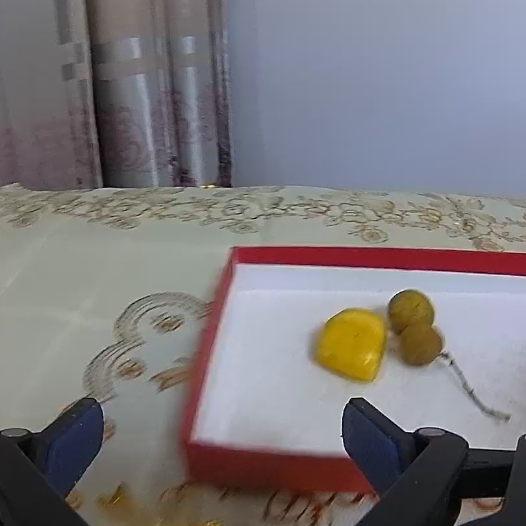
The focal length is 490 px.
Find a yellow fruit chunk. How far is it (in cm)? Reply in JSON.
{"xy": [352, 339], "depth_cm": 27.0}
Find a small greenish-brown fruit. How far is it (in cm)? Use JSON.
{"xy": [410, 307], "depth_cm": 28.9}
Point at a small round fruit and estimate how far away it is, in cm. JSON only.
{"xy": [421, 343], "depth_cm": 26.8}
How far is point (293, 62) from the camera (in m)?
1.10
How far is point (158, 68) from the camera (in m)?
0.84
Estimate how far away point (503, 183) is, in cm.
97.5
